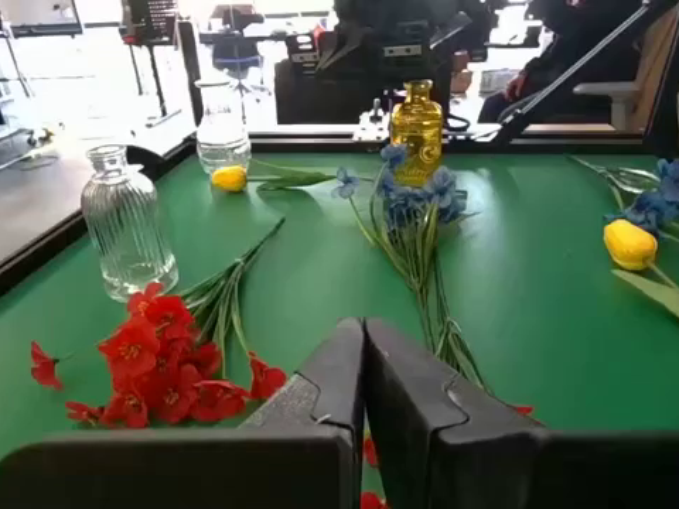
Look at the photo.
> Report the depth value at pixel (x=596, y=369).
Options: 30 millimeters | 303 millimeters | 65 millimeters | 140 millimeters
303 millimeters
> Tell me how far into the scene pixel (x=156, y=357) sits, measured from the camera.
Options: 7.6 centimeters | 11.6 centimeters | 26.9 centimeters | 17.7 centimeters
26.9 centimeters
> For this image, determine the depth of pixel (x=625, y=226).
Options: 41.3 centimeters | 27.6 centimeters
41.3 centimeters
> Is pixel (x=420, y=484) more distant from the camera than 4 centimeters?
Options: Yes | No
Yes
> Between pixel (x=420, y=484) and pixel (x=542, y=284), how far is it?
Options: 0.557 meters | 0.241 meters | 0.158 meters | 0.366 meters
0.366 meters
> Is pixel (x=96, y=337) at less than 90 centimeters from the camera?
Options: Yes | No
Yes
